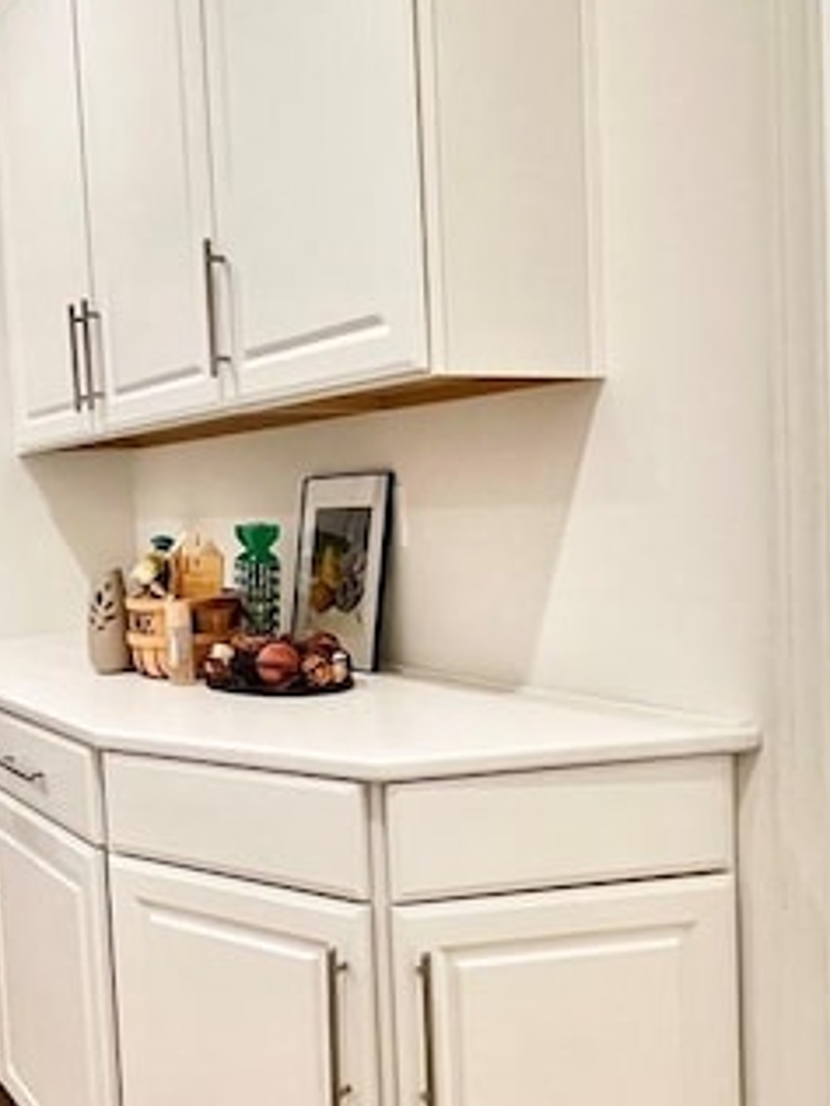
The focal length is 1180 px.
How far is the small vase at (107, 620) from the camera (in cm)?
237.5
